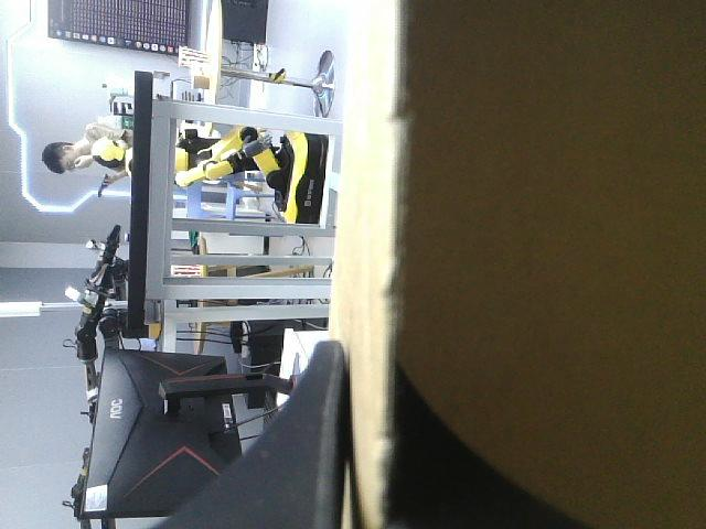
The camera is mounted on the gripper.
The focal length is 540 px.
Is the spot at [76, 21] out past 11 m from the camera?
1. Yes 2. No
2.
